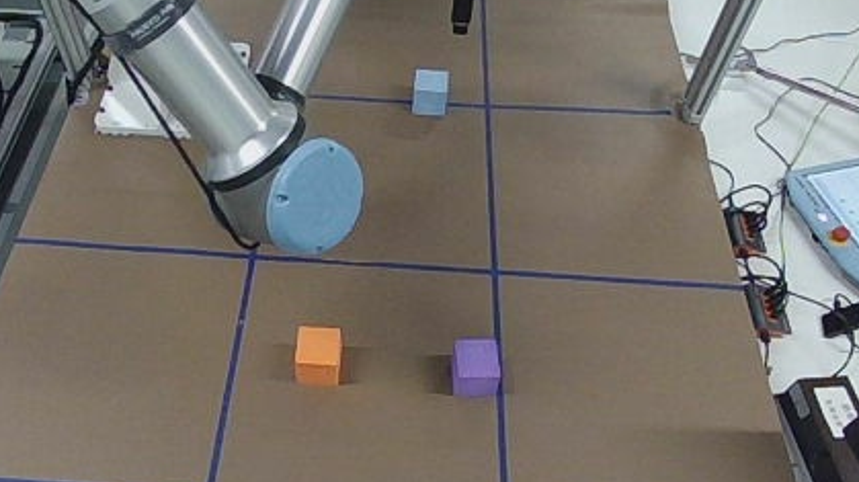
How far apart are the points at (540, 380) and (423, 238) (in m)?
0.310
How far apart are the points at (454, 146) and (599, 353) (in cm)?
47.5
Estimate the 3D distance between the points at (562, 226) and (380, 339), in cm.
38.7
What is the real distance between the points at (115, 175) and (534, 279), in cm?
75.1
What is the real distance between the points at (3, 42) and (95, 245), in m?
1.822
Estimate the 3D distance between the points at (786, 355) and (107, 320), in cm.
110.8
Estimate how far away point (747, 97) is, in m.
1.628
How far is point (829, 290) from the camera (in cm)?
134.0
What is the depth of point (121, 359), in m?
1.138
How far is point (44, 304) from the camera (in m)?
1.192
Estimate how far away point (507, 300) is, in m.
1.203
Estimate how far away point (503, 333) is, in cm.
116.9
